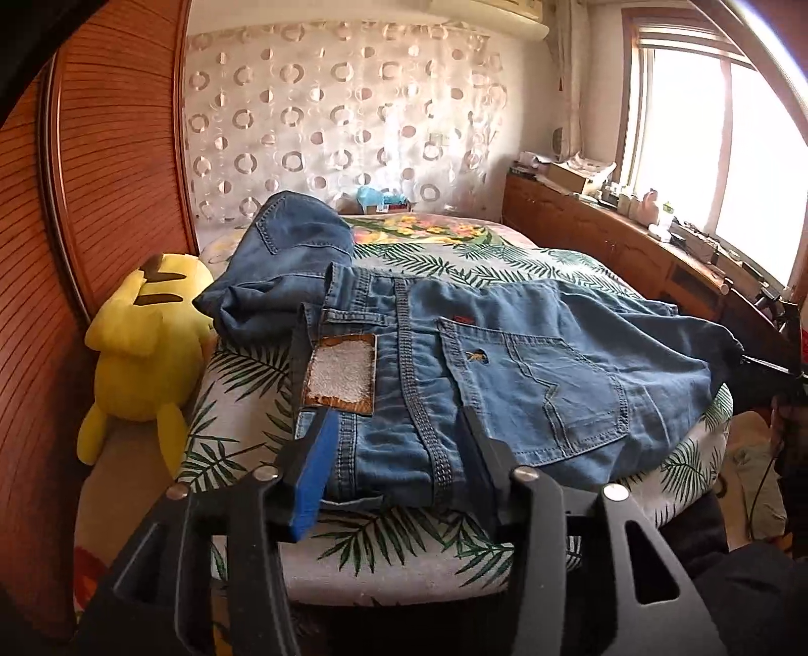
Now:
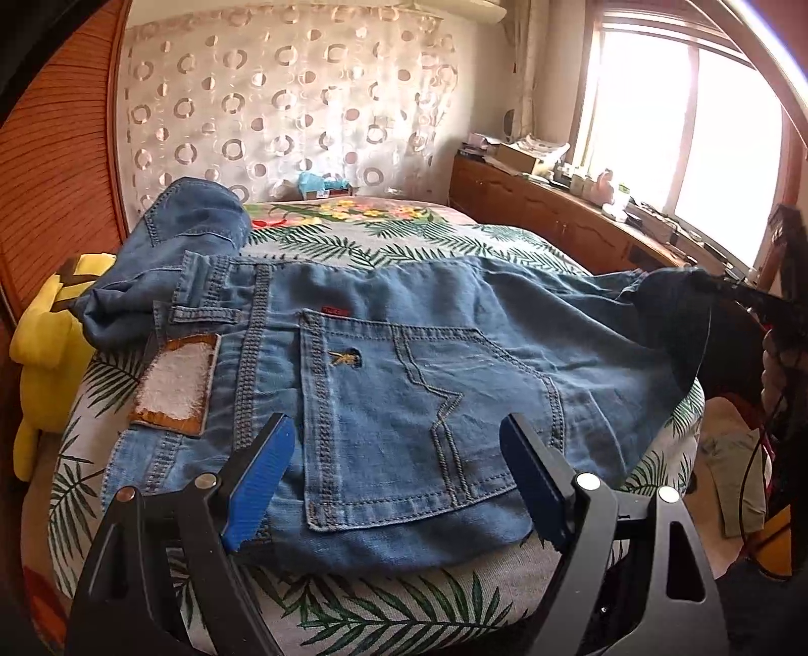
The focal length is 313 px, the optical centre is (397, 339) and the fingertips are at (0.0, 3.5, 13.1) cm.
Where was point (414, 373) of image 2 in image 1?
[525, 369]
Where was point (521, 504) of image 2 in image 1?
[604, 458]
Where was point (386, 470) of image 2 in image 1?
[518, 433]
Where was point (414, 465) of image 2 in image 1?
[535, 430]
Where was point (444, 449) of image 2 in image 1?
[553, 420]
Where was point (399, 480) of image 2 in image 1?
[527, 439]
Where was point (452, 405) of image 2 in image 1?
[553, 391]
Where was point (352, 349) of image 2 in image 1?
[479, 350]
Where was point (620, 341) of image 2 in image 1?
[667, 352]
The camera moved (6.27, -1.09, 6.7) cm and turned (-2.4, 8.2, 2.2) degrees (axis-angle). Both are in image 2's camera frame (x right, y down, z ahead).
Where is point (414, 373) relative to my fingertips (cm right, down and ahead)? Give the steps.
Same point in image 1: (525, 369)
Lens distortion: too large to triangulate
Estimated depth ~ 19.8 cm
Right of the camera = (x - centre x) * depth / focal length = (414 - 397) * 19.8 / 313 = 1.1 cm
Down from the camera = (y - centre y) * depth / focal length = (373 - 339) * 19.8 / 313 = 2.2 cm
Offset = (right, down, depth) - fingertips = (1.1, 2.2, 19.8) - (0.0, 3.5, 13.1) = (1.1, -1.3, 6.7) cm
Between the fingers? no
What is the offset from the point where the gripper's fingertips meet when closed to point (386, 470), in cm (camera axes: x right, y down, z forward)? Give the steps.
Same point in image 1: (518, 433)
Lens distortion: too large to triangulate
Estimated depth ~ 14.7 cm
Right of the camera ~ -0.5 cm
Down from the camera ~ 6.5 cm
Offset = (right, down, depth) - fingertips = (-0.5, 6.5, 14.7) - (0.0, 3.5, 13.1) = (-0.5, 3.0, 1.6) cm
Between the fingers? no
